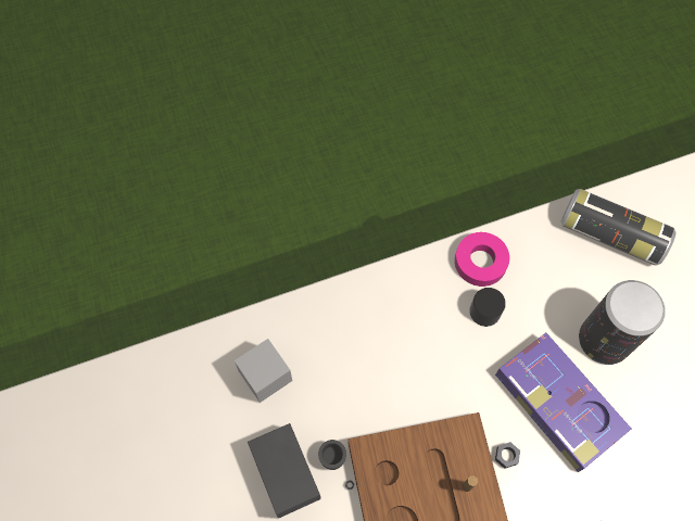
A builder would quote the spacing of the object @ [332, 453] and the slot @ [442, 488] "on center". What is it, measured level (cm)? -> 13.0 cm
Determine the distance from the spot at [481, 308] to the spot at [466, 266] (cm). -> 6.6 cm
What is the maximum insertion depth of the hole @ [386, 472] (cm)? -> 1.1 cm
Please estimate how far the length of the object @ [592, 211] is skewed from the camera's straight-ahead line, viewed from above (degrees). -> 65 deg
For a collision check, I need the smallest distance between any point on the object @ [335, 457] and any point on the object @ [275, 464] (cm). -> 1.5 cm
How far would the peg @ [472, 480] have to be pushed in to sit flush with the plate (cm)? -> 4.5 cm
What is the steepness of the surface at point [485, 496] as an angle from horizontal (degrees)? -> 0 deg
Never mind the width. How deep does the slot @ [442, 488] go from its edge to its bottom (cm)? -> 1.0 cm
